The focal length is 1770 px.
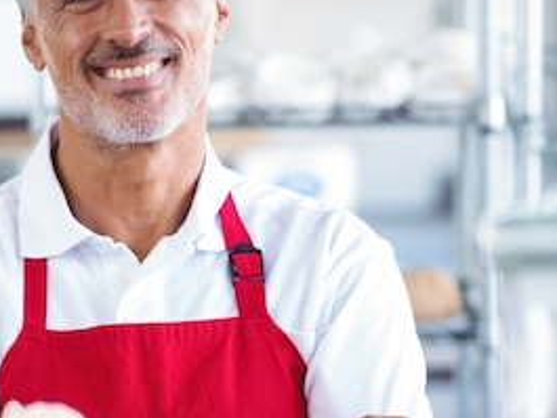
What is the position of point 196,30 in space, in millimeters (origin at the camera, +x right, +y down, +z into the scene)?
(-94, -205, 2049)

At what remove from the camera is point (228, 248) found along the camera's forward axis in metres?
1.99

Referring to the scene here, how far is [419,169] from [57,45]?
6567 mm

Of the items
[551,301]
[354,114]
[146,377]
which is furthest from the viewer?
[354,114]

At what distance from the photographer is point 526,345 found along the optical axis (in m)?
1.16

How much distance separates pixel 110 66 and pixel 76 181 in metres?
0.16

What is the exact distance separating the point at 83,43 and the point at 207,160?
21cm

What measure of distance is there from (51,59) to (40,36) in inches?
2.4

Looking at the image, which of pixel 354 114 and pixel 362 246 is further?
pixel 354 114

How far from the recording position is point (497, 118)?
349cm

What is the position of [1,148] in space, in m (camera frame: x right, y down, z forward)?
(-1.26, -0.28, 8.01)

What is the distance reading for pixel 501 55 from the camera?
11.5ft

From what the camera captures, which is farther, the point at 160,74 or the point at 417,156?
the point at 417,156

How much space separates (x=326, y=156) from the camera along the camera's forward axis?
16.4 ft

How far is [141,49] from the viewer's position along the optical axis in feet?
6.57

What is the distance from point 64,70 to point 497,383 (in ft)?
5.22

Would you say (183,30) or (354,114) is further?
(354,114)

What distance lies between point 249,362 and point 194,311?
4.1 inches

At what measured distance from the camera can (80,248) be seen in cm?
200

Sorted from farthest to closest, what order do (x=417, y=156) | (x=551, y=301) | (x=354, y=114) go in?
(x=417, y=156)
(x=354, y=114)
(x=551, y=301)

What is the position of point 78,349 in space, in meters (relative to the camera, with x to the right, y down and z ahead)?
(-0.21, 0.15, 1.84)

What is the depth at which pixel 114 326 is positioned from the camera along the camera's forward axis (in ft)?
6.02

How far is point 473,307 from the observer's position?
355cm
